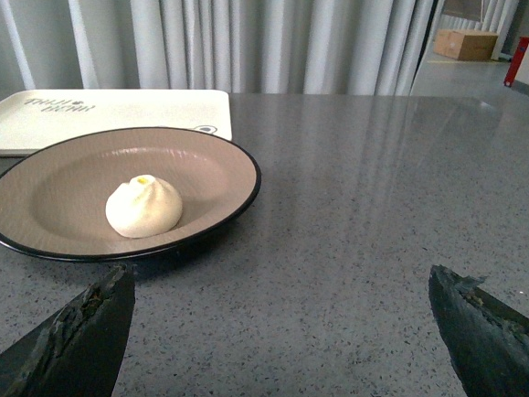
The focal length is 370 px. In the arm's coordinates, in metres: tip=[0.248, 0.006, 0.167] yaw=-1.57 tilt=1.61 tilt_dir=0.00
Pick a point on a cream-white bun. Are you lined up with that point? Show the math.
Cream-white bun: pixel (142, 206)
Going straight down, the gripper lands: below the picture
Offset right in the picture ≈ -0.081 m
Offset up in the picture ≈ 0.147 m
Picture right, in the arm's axes = (cos(yaw), sin(yaw)) = (cos(-1.57), sin(-1.57)) = (0.001, -1.000)
Picture up, in the arm's axes = (-sin(yaw), cos(yaw)) = (1.000, 0.001)
Move = offset right · picture right + offset up · picture up = -0.081 · (0.001, -1.000) + 0.147 · (1.000, 0.001) = (0.147, 0.081) m
Target = tip + move = (0.248, 0.006) + (0.147, 0.081) = (0.395, 0.087) m
Distance to move = √(0.147² + 0.081²) = 0.168 m
Lined up (within 0.02 m)? 0.168 ≥ 0.02, so no
